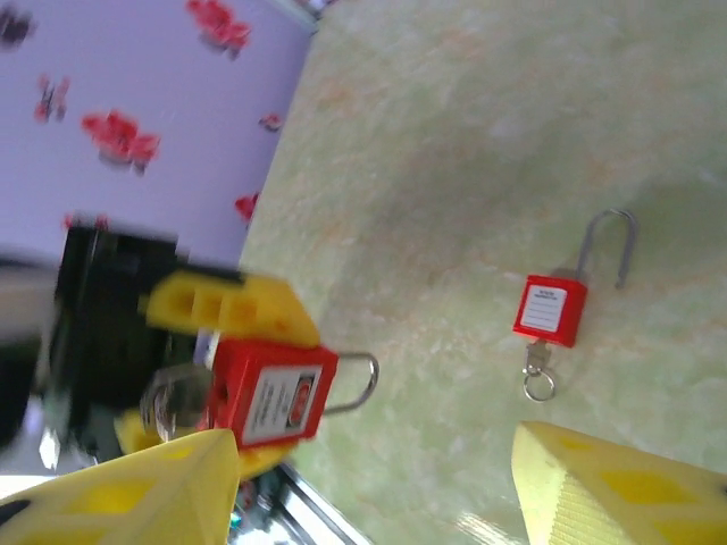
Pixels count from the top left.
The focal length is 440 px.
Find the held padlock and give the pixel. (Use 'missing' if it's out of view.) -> (274, 392)
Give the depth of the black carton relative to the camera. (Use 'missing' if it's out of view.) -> missing
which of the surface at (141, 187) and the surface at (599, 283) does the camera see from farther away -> the surface at (141, 187)
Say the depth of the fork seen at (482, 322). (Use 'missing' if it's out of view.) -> missing
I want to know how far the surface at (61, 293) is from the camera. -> 169 mm
